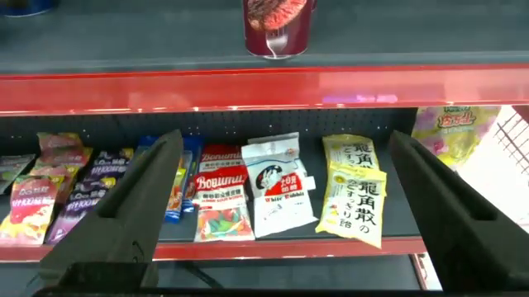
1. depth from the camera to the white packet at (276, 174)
The distance from the camera to the white packet at (276, 174) is 25 inches.
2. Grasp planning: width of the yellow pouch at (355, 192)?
The breadth of the yellow pouch at (355, 192) is about 5 inches.
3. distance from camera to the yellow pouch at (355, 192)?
By my estimate, the yellow pouch at (355, 192) is 24 inches from the camera.
